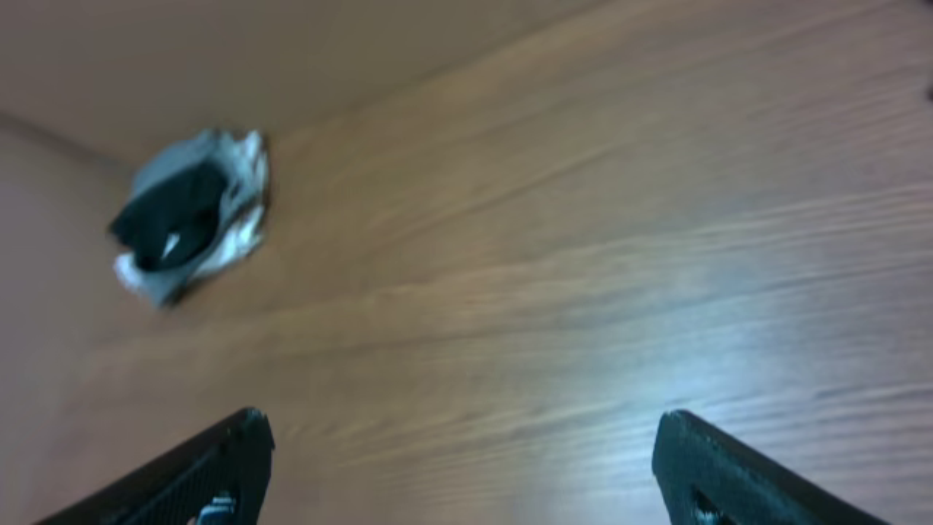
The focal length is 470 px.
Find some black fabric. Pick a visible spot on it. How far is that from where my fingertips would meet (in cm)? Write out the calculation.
Where the fingertips would meet: at (461, 434), depth ≈ 9.5 cm
Black fabric: at (177, 209), depth ≈ 76.2 cm
Forward = object depth - fingertip depth = 76.2 - 9.5 = 66.7 cm
Right of the fingertips ≈ -46.2 cm
Down from the fingertips ≈ -11.8 cm
Distance = √(forward² + right² + down²) = √(66.7² + (-46.2)² + (-11.8)²) = 82.0 cm
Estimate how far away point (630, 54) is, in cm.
58.6
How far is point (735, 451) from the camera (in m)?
0.072
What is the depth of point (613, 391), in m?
0.430
